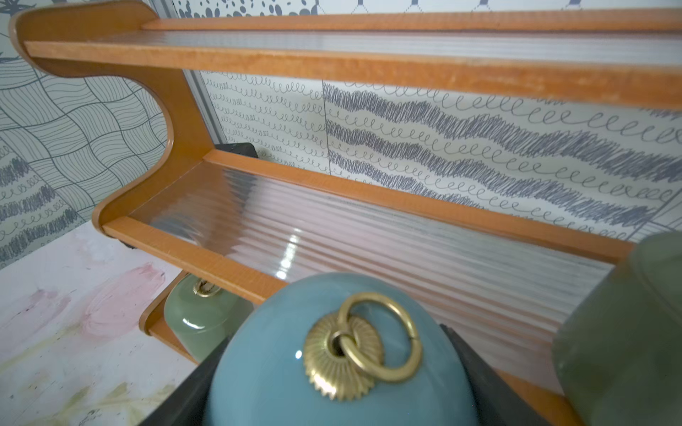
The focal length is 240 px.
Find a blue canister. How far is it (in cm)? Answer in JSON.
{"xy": [268, 388], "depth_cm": 5.9}
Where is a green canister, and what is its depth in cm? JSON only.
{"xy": [204, 312], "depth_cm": 22.4}
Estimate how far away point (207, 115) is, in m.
0.63
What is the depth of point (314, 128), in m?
0.45
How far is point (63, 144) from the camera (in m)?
0.45
